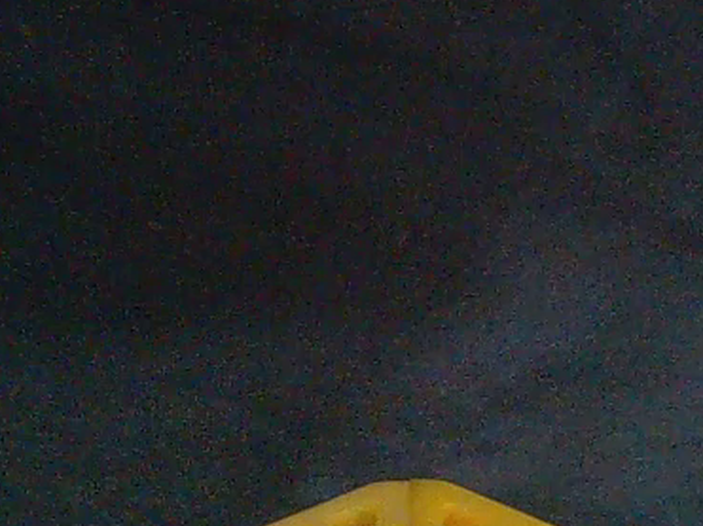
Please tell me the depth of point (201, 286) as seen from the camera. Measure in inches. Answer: 4.5in
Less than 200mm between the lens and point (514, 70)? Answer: yes
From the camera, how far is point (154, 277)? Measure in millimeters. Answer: 111mm
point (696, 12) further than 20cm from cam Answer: no
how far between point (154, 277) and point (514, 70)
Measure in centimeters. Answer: 6.1cm
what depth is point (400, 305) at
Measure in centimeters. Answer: 12.0cm
